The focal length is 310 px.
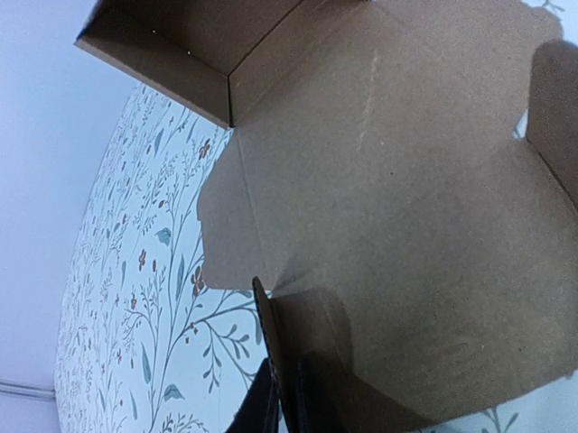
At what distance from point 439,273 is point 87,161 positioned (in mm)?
636

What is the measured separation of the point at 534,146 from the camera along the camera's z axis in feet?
0.213

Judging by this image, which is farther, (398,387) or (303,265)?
(303,265)

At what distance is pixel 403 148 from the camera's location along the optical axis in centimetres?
9.6

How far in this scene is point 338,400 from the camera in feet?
0.279

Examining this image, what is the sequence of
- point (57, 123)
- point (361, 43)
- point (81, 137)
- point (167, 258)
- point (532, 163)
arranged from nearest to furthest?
1. point (532, 163)
2. point (361, 43)
3. point (167, 258)
4. point (57, 123)
5. point (81, 137)

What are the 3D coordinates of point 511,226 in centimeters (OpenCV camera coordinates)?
(5.9, 0.4, 6.6)

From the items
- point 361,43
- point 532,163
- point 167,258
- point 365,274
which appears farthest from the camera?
point 167,258

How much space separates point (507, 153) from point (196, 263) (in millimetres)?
153

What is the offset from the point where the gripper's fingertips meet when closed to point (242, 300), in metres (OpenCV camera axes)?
(-0.020, -0.014, 0.037)

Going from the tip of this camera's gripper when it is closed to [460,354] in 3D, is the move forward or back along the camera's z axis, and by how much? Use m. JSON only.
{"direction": "back", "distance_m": 0.027}

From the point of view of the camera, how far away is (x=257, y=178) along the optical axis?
146mm

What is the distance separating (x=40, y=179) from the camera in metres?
0.466

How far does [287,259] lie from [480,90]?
0.093 m

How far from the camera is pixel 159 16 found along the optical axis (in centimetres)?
15.7

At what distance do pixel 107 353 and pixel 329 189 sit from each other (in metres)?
0.280

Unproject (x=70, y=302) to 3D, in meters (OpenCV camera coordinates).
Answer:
(-0.404, 0.170, 0.462)

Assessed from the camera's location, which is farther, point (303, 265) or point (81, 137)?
point (81, 137)

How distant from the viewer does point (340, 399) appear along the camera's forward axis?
8.5 cm

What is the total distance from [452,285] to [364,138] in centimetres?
6.1

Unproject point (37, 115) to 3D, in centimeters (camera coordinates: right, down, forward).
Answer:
(-46.9, -18.0, 42.9)

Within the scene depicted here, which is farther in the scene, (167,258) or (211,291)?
(167,258)

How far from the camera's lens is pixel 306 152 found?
12.7 centimetres

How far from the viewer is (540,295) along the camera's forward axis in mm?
56

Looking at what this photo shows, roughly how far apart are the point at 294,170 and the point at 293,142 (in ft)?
0.050

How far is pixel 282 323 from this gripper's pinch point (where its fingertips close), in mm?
21

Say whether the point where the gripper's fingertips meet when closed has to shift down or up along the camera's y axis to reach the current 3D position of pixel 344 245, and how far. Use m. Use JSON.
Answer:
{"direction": "up", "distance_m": 0.041}
